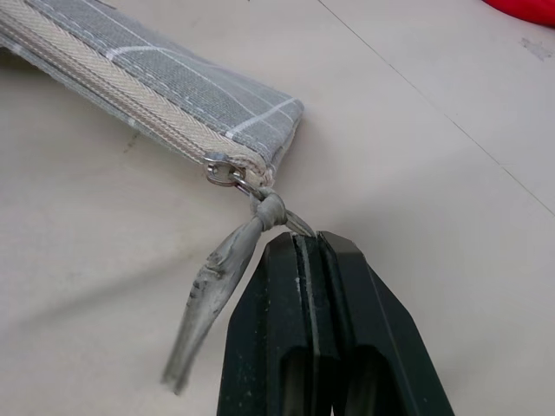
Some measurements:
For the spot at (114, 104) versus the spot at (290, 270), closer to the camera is the spot at (290, 270).
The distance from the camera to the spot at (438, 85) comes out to 25.5 centimetres.
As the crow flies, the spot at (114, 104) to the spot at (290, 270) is 8.2 centimetres.
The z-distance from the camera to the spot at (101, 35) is 11.3 centimetres.
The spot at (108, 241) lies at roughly 15.1 centimetres from the camera.
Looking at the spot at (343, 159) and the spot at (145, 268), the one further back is the spot at (343, 159).
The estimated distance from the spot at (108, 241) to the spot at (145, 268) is 2.1 centimetres.
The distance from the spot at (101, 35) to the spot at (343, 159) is 13.4 centimetres.
